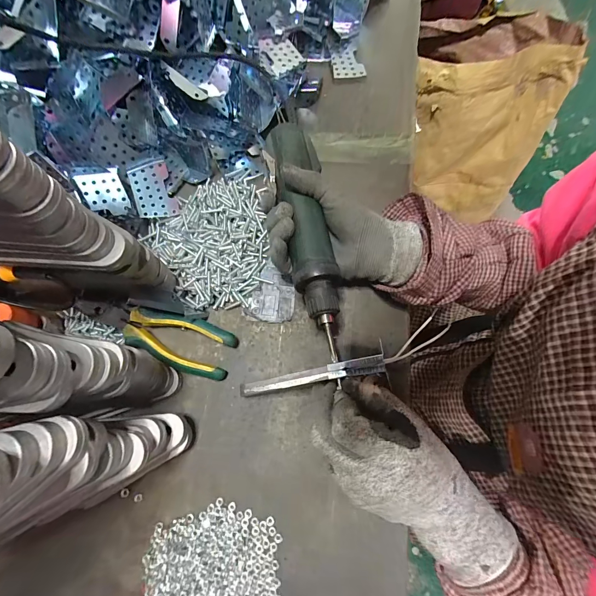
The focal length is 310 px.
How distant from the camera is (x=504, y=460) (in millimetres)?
327

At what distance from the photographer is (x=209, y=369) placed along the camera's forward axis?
0.298 meters

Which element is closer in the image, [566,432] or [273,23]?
[566,432]

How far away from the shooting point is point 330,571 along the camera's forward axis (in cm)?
25.9

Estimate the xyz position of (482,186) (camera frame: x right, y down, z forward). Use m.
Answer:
(0.421, -0.252, 0.716)

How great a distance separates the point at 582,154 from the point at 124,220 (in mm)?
1761

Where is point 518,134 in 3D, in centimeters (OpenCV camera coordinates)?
(43.8, -32.4, 62.7)

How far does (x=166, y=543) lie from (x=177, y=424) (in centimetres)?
10.2

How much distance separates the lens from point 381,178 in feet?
1.238

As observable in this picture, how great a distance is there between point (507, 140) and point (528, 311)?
1.757ft

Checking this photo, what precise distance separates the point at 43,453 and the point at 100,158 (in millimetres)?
318

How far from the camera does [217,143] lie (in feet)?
1.240

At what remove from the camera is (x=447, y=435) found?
0.403 metres

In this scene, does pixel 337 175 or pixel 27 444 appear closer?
pixel 27 444

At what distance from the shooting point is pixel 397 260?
0.293 metres

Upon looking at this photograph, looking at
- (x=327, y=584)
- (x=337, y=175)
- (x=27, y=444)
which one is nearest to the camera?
(x=27, y=444)

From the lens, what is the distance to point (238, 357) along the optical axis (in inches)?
12.55

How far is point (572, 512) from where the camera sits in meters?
0.243

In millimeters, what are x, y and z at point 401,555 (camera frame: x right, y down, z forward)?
(86, 218, 256)

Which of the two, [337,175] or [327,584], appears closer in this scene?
[327,584]

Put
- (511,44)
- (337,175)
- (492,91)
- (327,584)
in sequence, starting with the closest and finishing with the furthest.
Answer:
(327,584) → (337,175) → (492,91) → (511,44)

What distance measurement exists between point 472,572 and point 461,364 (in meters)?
0.256

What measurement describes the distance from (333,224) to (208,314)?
162 millimetres
